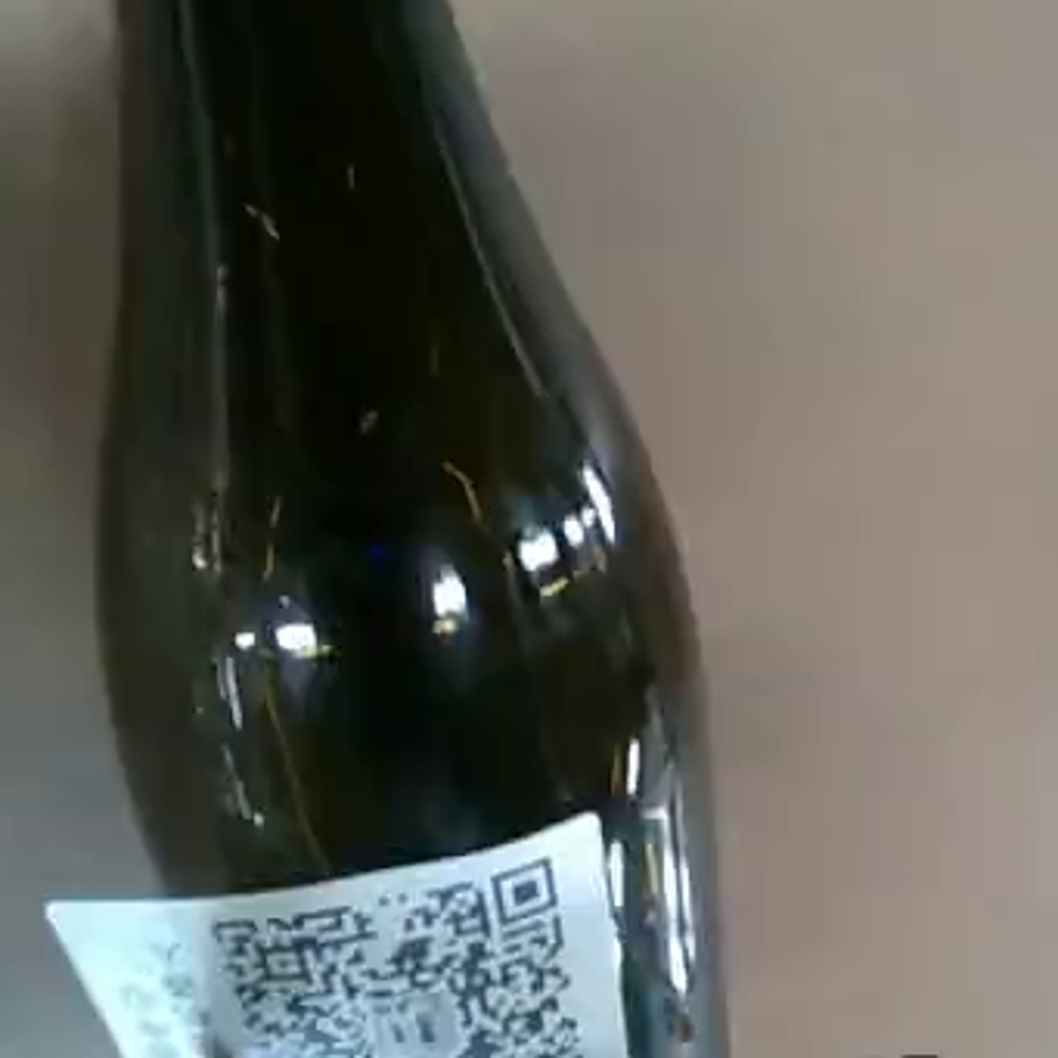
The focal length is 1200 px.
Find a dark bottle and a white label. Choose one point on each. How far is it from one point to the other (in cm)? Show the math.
Dark bottle: pixel (395, 662), depth ≈ 14.5 cm
White label: pixel (367, 997), depth ≈ 15.3 cm
Difference across the image ≈ 4.3 cm
Depth difference = 15.3 - 14.5 = 0.8 cm
Distance = sqrt(difference across the image^2 + depth difference^2) = sqrt(4.3^2 + 0.8^2) = 4.4 cm
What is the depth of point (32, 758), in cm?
20.4
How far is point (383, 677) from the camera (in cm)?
14.5
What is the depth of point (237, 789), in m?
0.151
